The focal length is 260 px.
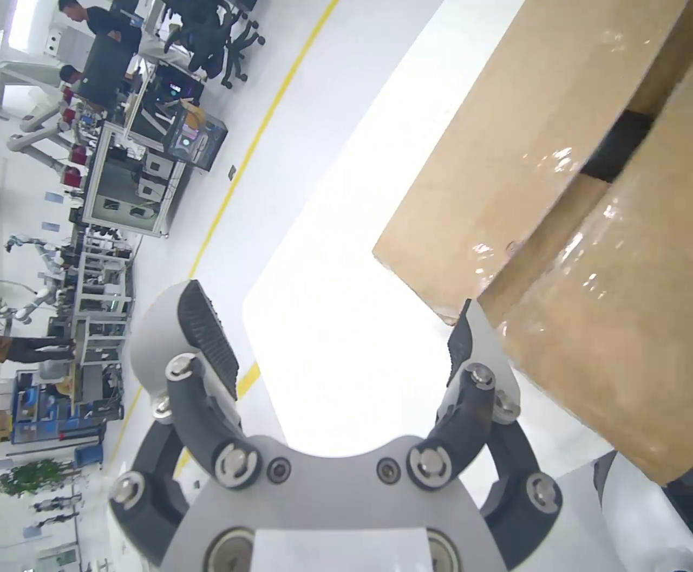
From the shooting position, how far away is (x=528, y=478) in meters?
0.066

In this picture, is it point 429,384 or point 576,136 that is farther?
point 429,384

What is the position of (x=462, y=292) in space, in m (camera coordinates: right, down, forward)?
(0.091, 0.002, 0.185)

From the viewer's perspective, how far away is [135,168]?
9.659 feet

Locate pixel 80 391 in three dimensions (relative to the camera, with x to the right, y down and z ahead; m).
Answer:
(-4.178, 1.669, 3.934)

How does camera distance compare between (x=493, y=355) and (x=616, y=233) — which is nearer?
(x=493, y=355)

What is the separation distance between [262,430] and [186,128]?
2683mm

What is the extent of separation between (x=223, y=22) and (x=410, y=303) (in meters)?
3.278

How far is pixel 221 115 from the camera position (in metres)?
2.599

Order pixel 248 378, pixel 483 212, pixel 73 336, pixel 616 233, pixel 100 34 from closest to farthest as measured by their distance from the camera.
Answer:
pixel 616 233, pixel 483 212, pixel 248 378, pixel 100 34, pixel 73 336

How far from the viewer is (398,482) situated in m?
0.056

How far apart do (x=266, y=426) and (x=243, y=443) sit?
5.654ft

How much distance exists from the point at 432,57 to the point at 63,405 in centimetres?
626.9

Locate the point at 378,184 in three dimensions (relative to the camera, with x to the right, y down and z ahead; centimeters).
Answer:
(7.5, -18.3, 45.2)

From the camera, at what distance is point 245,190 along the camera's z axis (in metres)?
2.059

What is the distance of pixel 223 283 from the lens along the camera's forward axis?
6.934ft

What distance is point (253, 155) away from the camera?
6.711ft

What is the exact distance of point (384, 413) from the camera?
1.313ft

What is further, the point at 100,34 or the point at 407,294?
the point at 100,34

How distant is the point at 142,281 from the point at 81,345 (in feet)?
5.025

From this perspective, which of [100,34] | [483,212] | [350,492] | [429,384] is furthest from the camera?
[100,34]

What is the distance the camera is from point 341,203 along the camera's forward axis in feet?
1.658

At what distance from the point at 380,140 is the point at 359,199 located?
0.108 meters
